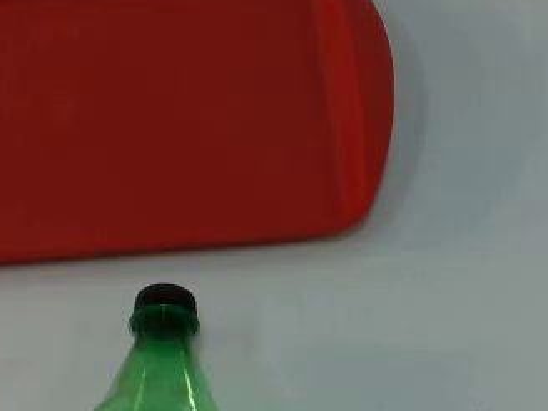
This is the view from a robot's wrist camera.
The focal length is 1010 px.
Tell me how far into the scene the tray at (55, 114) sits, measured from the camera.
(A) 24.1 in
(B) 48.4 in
A

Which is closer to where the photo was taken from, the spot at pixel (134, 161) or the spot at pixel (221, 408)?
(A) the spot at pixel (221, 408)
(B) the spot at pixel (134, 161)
A

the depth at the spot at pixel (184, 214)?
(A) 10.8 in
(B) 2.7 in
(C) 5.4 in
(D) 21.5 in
D

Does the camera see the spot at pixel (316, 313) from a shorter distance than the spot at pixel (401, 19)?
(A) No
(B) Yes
B

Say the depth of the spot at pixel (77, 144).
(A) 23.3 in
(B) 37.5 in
A

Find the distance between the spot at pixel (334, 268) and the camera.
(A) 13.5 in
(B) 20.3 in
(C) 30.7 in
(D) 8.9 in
B

